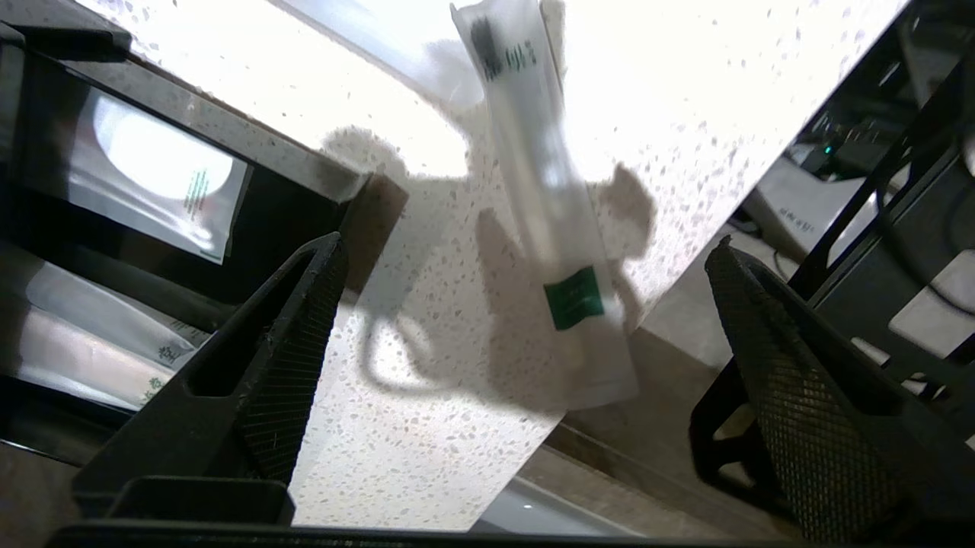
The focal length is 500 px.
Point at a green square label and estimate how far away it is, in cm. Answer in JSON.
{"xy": [573, 299], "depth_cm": 25.0}
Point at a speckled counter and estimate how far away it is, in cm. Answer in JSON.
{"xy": [426, 425], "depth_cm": 30.0}
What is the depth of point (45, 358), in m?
0.253
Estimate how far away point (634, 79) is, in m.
0.215
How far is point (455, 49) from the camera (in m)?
0.214
